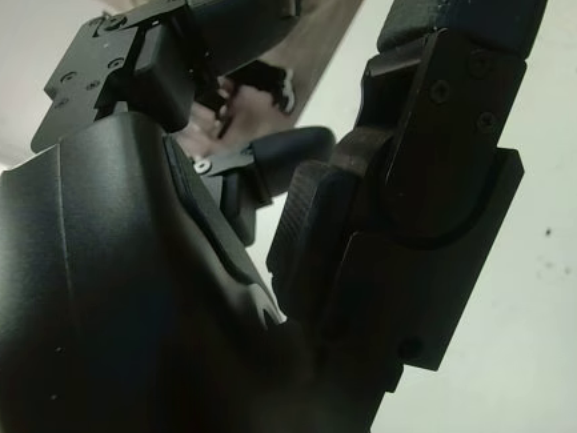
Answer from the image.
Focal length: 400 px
**i need the depth for pixel (565, 264)**
0.205 m.

**Now find how far pixel (15, 13) is from pixel (427, 425).**
4.192 m.

**What's the range from the camera to pixel (15, 13)?**
3.236 m.

**I need to know which is nearer the camera, pixel (301, 60) or pixel (531, 159).**
Pixel (531, 159).

**Pixel (549, 219) is how far from the camera?**
0.221 m.

**Give the depth of pixel (427, 425) relative to the camera.**
0.241 m.

**distance from camera to pixel (569, 185)?**
0.218 m.

